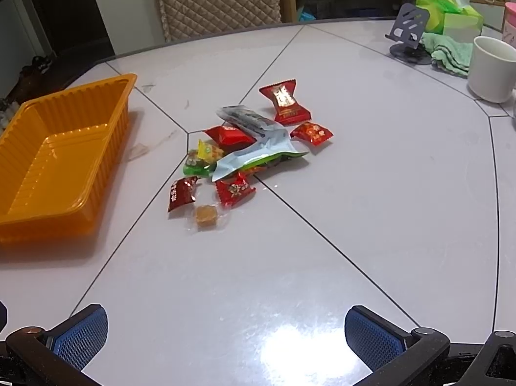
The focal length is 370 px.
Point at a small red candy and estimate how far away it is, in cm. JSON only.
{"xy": [312, 133], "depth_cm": 41.9}
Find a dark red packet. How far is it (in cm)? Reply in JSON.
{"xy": [290, 113], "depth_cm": 45.5}
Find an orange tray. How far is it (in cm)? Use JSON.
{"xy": [43, 181], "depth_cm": 48.1}
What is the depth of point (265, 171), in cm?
41.9
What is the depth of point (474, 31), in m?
0.524
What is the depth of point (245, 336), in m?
0.300
